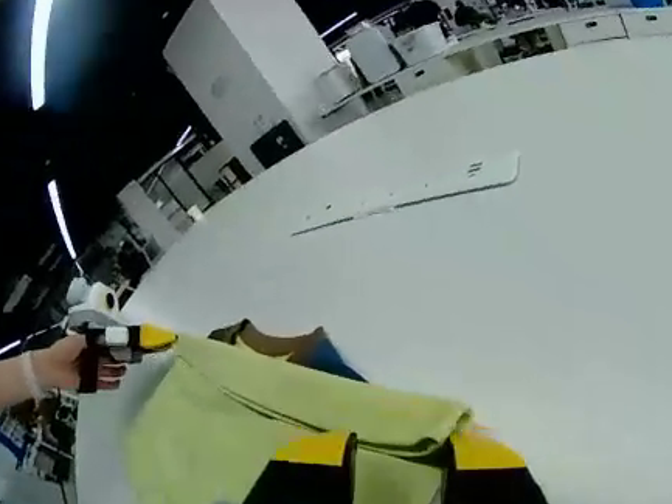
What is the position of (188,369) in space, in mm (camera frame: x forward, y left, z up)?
(303, 159, -117)

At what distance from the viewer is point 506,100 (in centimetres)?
41.1

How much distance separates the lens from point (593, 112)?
246 mm

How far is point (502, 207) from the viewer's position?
0.221 meters

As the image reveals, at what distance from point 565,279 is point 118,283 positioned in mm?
5654

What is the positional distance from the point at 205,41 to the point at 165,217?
3.890 m

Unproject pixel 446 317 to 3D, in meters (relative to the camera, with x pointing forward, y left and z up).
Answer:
(0.174, -0.062, -0.037)

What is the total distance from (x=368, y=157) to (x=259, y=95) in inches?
95.75

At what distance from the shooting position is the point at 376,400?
0.426 ft

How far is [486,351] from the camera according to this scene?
0.462 ft

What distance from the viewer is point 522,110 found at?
0.347 meters

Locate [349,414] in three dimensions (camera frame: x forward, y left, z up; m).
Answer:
(0.133, -0.004, -0.072)

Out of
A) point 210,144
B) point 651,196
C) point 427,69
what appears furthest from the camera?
point 210,144

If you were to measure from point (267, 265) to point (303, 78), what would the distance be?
9.007 ft

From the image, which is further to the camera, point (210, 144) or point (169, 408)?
point (210, 144)

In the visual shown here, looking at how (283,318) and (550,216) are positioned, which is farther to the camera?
(283,318)

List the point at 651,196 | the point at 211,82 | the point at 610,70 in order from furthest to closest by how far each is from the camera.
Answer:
the point at 211,82 > the point at 610,70 > the point at 651,196

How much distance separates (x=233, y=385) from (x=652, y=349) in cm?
26.0

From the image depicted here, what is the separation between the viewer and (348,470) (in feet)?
0.246

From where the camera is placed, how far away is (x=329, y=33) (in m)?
4.821

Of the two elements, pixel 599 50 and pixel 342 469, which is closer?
pixel 342 469

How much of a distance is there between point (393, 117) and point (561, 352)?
2.344ft

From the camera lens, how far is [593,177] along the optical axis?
0.180m
